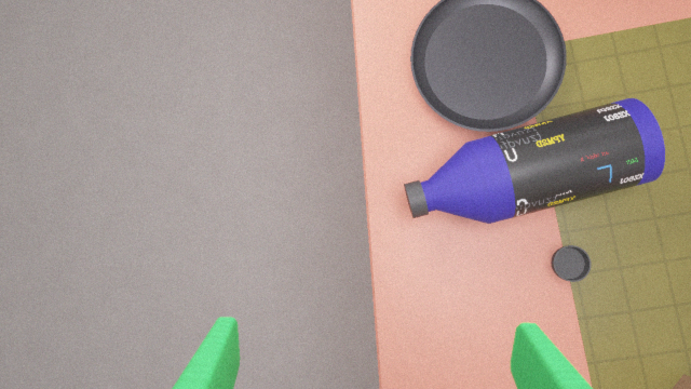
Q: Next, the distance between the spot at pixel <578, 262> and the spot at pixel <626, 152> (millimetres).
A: 106 millimetres
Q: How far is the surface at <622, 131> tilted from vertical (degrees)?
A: 79 degrees
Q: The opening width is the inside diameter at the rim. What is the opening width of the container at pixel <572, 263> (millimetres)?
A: 28 millimetres
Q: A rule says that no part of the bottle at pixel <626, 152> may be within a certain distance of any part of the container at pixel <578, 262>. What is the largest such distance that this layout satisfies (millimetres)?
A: 38 millimetres
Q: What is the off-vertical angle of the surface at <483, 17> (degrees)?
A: 90 degrees
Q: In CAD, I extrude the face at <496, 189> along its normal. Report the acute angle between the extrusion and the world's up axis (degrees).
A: 19 degrees
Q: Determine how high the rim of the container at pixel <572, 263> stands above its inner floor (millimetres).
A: 10 millimetres
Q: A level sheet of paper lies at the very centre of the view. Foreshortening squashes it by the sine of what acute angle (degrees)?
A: 81 degrees
